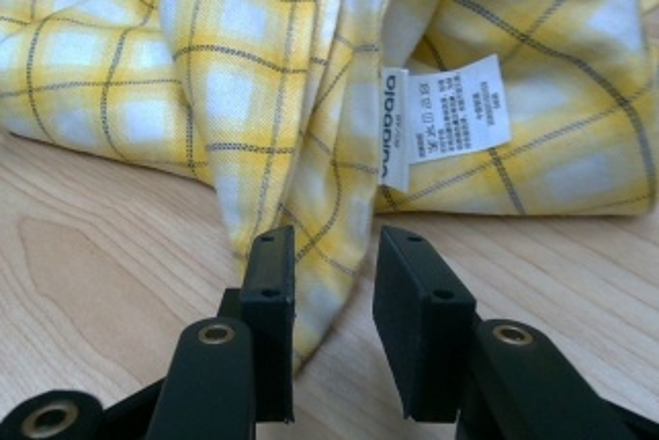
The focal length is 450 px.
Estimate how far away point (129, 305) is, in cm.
13.4
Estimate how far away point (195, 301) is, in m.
0.133
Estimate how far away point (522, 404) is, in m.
0.054
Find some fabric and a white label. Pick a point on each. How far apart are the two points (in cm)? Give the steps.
Fabric: at (215, 91), depth: about 11.9 cm
White label: at (457, 99), depth: about 12.6 cm
Difference across the image: about 6.7 cm
Depth difference = 12.6 - 11.9 = 0.7 cm
Straight-line distance = sqrt(difference across the image^2 + depth difference^2) = sqrt(6.7^2 + 0.7^2) = 6.7 cm
